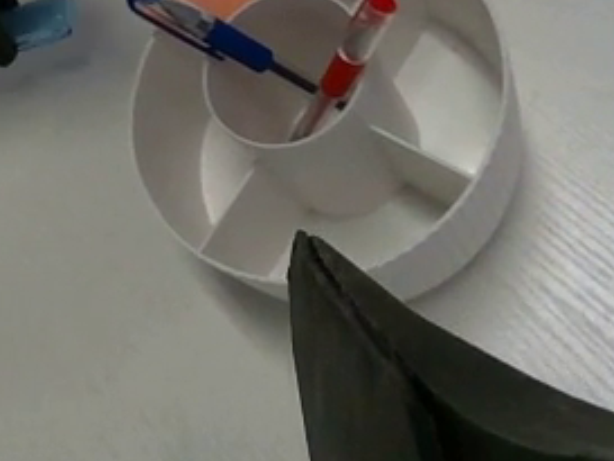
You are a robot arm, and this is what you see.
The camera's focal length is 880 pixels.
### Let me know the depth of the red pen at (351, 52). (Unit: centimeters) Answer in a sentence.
Looking through the camera, the red pen at (351, 52) is about 29.3 centimeters away.

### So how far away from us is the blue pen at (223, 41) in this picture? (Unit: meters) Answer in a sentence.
The range from the camera to the blue pen at (223, 41) is 0.318 meters.

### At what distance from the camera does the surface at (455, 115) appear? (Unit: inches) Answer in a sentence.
The depth of the surface at (455, 115) is 16.4 inches.

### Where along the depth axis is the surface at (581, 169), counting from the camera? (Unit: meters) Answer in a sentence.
The z-distance from the camera to the surface at (581, 169) is 0.397 meters.

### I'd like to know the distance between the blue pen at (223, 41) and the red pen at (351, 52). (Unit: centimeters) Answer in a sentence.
The blue pen at (223, 41) and the red pen at (351, 52) are 5.2 centimeters apart.

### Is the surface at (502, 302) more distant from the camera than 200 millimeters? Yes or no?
yes

